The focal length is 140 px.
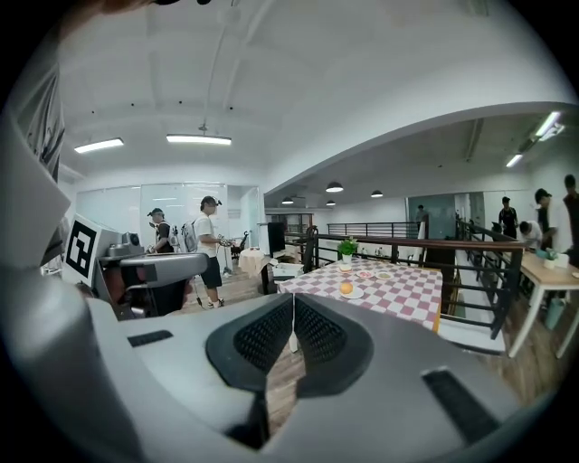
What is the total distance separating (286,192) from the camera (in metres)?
6.34

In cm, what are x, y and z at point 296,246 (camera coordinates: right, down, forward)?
(3.8, 32.1, 240.5)

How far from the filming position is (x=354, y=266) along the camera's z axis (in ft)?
4.18

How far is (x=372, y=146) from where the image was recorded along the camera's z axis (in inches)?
56.63

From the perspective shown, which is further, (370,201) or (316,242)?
(370,201)

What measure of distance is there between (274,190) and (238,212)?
126.9 centimetres

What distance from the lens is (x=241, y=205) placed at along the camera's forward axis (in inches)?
153.53

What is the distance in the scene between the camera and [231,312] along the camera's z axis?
6.8cm

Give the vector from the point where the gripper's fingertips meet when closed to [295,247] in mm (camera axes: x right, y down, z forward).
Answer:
(29, 281, 2277)

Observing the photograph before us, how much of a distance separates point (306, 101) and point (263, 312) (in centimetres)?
323.2

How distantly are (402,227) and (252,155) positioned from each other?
652.0 centimetres

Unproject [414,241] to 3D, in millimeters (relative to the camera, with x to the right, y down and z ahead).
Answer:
(1202, 135, 1102)

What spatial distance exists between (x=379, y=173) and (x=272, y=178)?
4.21 meters

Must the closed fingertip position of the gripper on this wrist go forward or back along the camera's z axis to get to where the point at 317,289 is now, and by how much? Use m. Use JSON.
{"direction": "forward", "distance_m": 0.781}

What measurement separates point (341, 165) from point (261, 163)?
2.69m

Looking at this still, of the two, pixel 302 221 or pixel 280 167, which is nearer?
pixel 280 167

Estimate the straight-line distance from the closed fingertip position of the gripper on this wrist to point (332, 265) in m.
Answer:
1.35

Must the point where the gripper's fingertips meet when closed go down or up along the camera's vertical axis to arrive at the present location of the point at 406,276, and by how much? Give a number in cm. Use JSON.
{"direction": "down", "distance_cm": 32.9}

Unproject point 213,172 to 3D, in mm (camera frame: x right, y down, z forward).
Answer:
(-2117, -1467, 3123)

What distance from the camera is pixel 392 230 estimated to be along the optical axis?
5.52m

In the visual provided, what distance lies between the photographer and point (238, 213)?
12.732 ft

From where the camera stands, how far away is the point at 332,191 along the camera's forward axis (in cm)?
400.8

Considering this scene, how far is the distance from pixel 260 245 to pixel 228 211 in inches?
89.80

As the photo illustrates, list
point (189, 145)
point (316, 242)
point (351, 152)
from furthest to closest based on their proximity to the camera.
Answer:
point (189, 145) > point (316, 242) > point (351, 152)

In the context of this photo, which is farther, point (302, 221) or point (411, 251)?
point (302, 221)

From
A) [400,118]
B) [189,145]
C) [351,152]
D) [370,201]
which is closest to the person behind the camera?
[400,118]

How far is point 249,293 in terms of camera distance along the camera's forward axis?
2.32m
